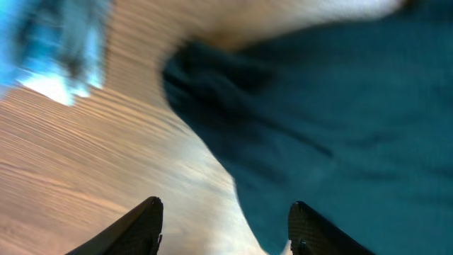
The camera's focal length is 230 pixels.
### What's the fingertip-to-target distance if the target is the fabric located at x=316, y=110, in centimetres? Format: JSON
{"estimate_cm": 15.2}

